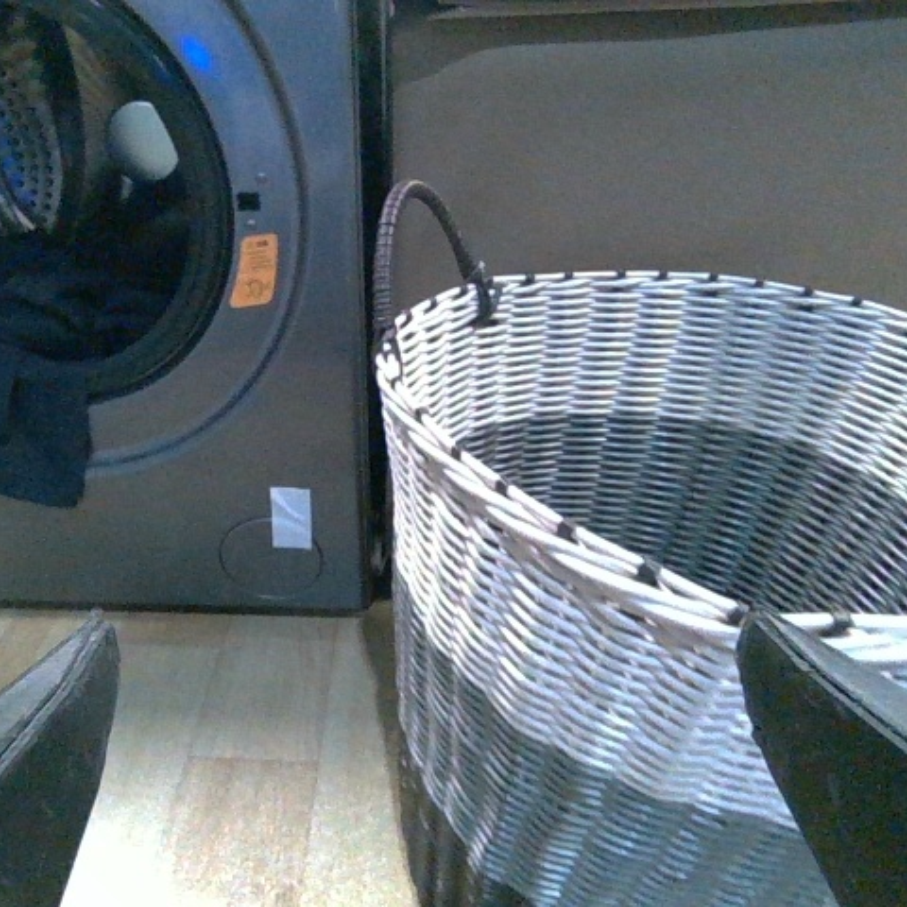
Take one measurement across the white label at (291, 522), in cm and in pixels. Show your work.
Real span ≈ 5.6 cm
Endpoints: (291, 488), (291, 548)
Span in the image = 548 - 488 = 60 px
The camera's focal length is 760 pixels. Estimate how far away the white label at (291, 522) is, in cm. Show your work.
Depth = focal length · real span / span in the image = 760 · 5.6 / 60 = 70.9 cm
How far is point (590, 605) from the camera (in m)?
0.28
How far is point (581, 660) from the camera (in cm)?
30.0
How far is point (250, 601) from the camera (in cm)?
70.4
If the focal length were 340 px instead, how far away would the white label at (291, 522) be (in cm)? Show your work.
Depth = focal length · real span / span in the image = 340 · 5.6 / 60 = 31.7 cm
